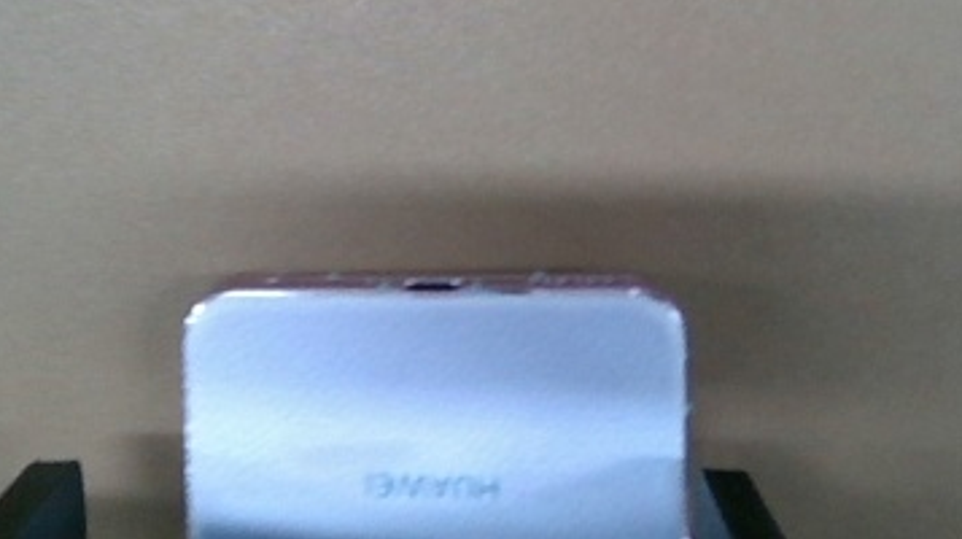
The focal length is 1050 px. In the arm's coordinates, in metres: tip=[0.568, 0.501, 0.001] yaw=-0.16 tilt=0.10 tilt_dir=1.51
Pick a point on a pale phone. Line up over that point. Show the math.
Pale phone: pixel (437, 529)
Going straight down, the gripper lands at: (398, 494)
Gap right in the picture ≈ 0.007 m
Gap up in the picture ≈ 0.001 m
Picture right, in the arm's axes = (cos(yaw), sin(yaw)) = (cos(-0.16), sin(-0.16)) = (0.987, -0.159)
Picture up, in the arm's axes = (-sin(yaw), cos(yaw)) = (0.159, 0.987)
Move = gap right × picture right + gap up × picture up = 0.007 × (0.987, -0.159) + 0.001 × (0.159, 0.987) = (0.007, 0.000) m
Goal = tip + move = (0.568, 0.501) + (0.007, 0.000) = (0.575, 0.501) m
Length of the move = √(0.007² + 0.000²) = 0.007 m
Already lined up (within 0.02 m)? 0.007 < 0.02, so yes
